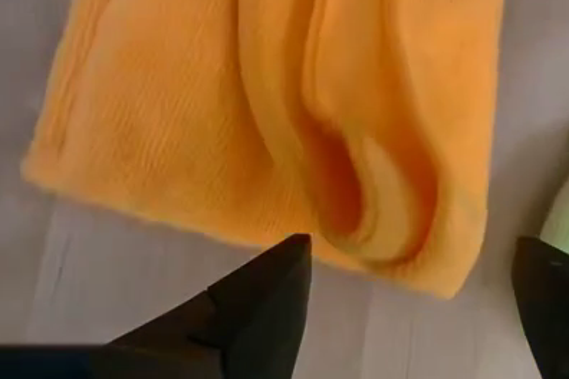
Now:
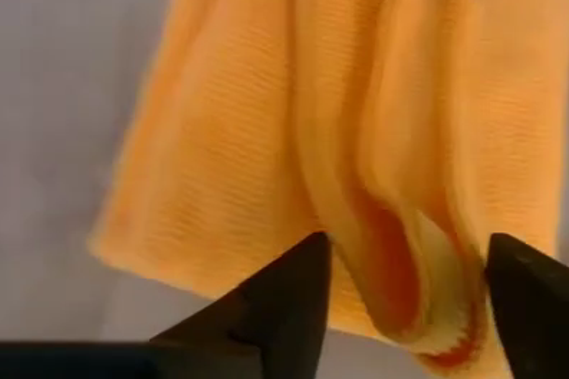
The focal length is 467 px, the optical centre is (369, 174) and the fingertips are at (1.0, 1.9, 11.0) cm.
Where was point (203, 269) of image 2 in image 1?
[143, 192]
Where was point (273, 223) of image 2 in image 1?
[216, 145]
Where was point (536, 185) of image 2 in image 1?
[472, 116]
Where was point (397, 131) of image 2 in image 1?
[340, 59]
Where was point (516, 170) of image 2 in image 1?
[452, 101]
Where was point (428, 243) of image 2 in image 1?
[373, 164]
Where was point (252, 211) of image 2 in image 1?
[194, 133]
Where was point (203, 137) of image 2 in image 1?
[144, 58]
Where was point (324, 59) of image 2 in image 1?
out of view
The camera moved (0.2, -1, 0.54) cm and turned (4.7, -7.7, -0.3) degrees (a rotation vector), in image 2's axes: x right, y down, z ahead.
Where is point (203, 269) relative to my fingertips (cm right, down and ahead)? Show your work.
Same point in image 1: (143, 192)
Lens distortion: small
Corrected for the turn = (143, 192) rotated by (-4.7, 7.7, 0.3) degrees = (215, 228)
Shift in y = 228 - 269 = -41 px
Pixels from centre = 228 - 174 = 54 px
Depth = (focal length * move down - pixels from centre * move ahead) / shift = (467 * (-1) - 54 * 0.54) / (-41) = (-467 - 29.16) / (-41) = -496.16 / (-41) = 12.1 cm
Right of the camera = (x - centre x) * depth / focal length = (203 - 369) * 12.1 / 467 = -4.3 cm
Down from the camera = (y - centre y) * depth / focal length = (269 - 174) * 12.1 / 467 = 2.5 cm
Offset = (right, down, depth) - fingertips = (-4.3, 2.5, 12.1) - (1.0, 1.9, 11.0) = (-5.3, 0.6, 1.1) cm
Between the fingers? no
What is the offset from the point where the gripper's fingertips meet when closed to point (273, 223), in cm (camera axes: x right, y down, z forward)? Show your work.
Same point in image 1: (216, 145)
Lens distortion: small
Corrected for the turn = (216, 145) rotated by (-4.7, 7.7, 0.3) degrees = (283, 183)
Shift in y = 183 - 223 = -40 px
Pixels from centre = 183 - 174 = 9 px
Depth = (focal length * move down - pixels from centre * move ahead) / shift = (467 * (-1) - 9 * 0.54) / (-40) = (-467 - 4.86) / (-40) = -471.86 / (-40) = 11.8 cm
Right of the camera = (x - centre x) * depth / focal length = (273 - 369) * 11.8 / 467 = -2.4 cm
Down from the camera = (y - centre y) * depth / focal length = (223 - 174) * 11.8 / 467 = 1.2 cm
Offset = (right, down, depth) - fingertips = (-2.4, 1.2, 11.8) - (1.0, 1.9, 11.0) = (-3.4, -0.7, 0.8) cm
Between the fingers? maybe
